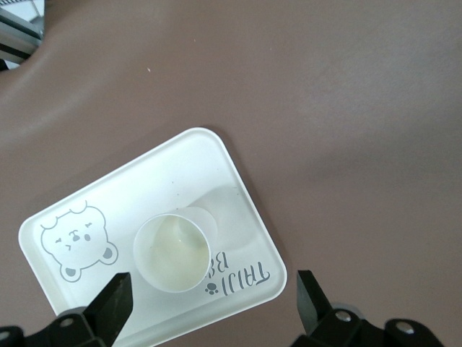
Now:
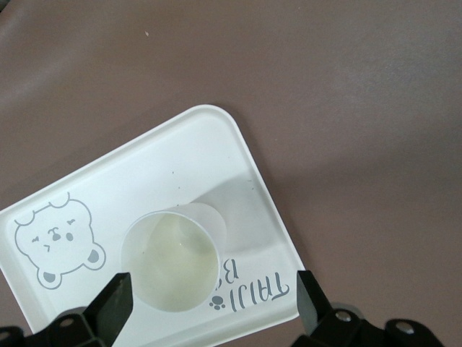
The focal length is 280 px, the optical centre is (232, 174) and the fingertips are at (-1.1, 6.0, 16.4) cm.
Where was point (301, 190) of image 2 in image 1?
[276, 194]
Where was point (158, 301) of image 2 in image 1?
[164, 284]
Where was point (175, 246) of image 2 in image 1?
[175, 241]
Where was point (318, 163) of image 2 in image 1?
[289, 171]
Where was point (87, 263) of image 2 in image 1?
[103, 259]
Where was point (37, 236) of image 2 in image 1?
[59, 238]
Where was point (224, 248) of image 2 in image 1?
[215, 243]
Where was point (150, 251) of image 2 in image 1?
[156, 246]
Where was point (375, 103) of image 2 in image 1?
[333, 123]
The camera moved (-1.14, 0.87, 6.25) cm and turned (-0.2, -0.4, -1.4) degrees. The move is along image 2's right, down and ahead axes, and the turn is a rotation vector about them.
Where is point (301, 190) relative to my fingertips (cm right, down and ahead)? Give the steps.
Same point in image 1: (276, 194)
Lens distortion: small
Corrected for the turn = (276, 194) rotated by (0.2, 0.4, 1.4) degrees = (278, 194)
Parallax in x = 278 - 301 = -23 px
Pixels from centre = 278 - 232 = 46 px
Depth = (focal length × move right - pixels from centre × move ahead) / parallax = (280 × (-1.14) - 46 × 6.25) / (-23) = (-319.2 - 287.5) / (-23) = -606.7 / (-23) = 26.4 cm
Right of the camera = (x - centre x) × depth / focal length = (301 - 232) × 26.4 / 280 = 6.5 cm
Down from the camera = (y - centre y) × depth / focal length = (190 - 174) × 26.4 / 280 = 1.5 cm
Offset = (right, down, depth) - fingertips = (6.5, 1.5, 26.4) - (-1.1, 6.0, 16.4) = (7.6, -4.5, 10.0) cm
Between the fingers? no
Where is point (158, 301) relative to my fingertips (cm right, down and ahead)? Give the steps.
Same point in image 1: (164, 284)
Lens distortion: small
Corrected for the turn = (164, 284) rotated by (0.2, 0.4, 1.4) degrees = (164, 281)
Parallax in y = 281 - 301 = -20 px
Pixels from centre = 281 - 174 = 107 px
Depth = (focal length × move down - pixels from centre × move ahead) / parallax = (280 × 0.87 - 107 × 6.25) / (-20) = (243.6 - 668.75) / (-20) = -425.15 / (-20) = 21.3 cm
Right of the camera = (x - centre x) × depth / focal length = (158 - 232) × 21.3 / 280 = -5.6 cm
Down from the camera = (y - centre y) × depth / focal length = (301 - 174) × 21.3 / 280 = 9.7 cm
Offset = (right, down, depth) - fingertips = (-5.6, 9.7, 21.3) - (-1.1, 6.0, 16.4) = (-4.5, 3.7, 4.9) cm
Between the fingers? no
